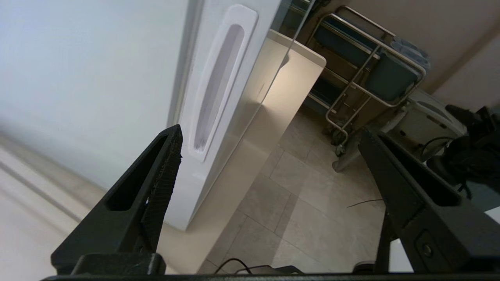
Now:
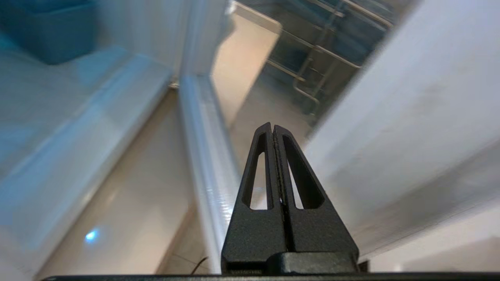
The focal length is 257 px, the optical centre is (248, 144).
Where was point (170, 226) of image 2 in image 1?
[237, 195]
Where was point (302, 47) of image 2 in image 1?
[337, 82]
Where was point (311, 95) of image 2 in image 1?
[341, 128]
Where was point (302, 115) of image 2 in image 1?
[331, 146]
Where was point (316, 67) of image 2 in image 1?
[349, 102]
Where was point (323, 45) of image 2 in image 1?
[358, 83]
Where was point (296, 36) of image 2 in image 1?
[333, 72]
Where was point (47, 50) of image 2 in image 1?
hidden
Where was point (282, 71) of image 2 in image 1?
[316, 101]
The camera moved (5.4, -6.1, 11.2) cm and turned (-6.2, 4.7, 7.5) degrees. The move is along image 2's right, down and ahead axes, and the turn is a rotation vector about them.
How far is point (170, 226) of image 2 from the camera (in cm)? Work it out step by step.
Match in image 1: (237, 195)
Lens distortion: small
Corrected for the turn = (237, 195) rotated by (6.2, -4.7, -7.5) degrees = (221, 169)
Parallax in y = 169 - 226 = -57 px
Pixels from centre = 169 - 144 = 25 px
Depth = (focal length * move down - pixels from centre * move ahead) / parallax = (257 * (-6.1) - 25 * 11.2) / (-57) = (-1567.7 - 280) / (-57) = -1847.7 / (-57) = 32.4 cm
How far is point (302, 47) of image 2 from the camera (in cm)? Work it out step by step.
Match in image 1: (337, 82)
Lens distortion: small
Corrected for the turn = (337, 82) rotated by (6.2, -4.7, -7.5) degrees = (306, 44)
Parallax in x = 306 - 302 = 4 px, too small to triangulate
Estimated depth ~ 159.7 cm
